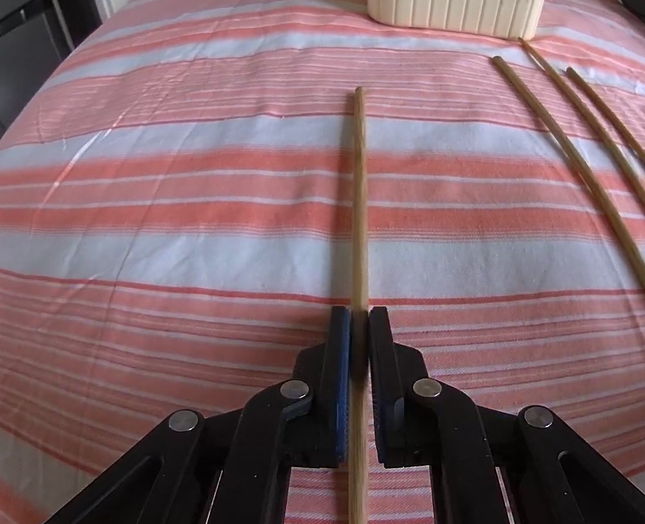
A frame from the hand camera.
The real-world distance between point (x=587, y=160) and point (x=146, y=35) is approximately 390 millimeters.
The camera depth at point (x=505, y=313) is 126 millimeters.
Relative to the camera, point (x=615, y=74) sits at a depth of 219 millimeters.
The estimated depth of point (x=342, y=302) from the camera is 134 millimeters.
From the camera's viewpoint, the farther of point (x=287, y=117) and point (x=177, y=55) is point (x=177, y=55).
Out of point (x=587, y=160) and point (x=146, y=35), closest to the camera is point (x=587, y=160).
Measured point to point, point (x=615, y=74) and point (x=505, y=313) are 294 millimeters apart.
